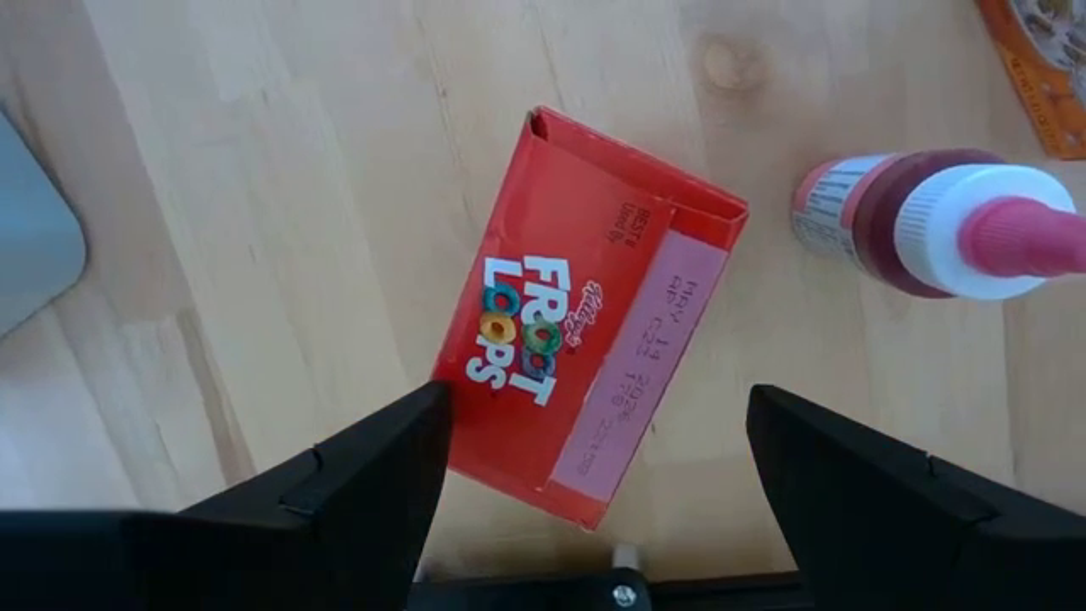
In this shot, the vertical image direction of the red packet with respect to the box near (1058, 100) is down.
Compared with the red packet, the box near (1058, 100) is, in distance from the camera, farther.
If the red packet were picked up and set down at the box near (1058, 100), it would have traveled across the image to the right.
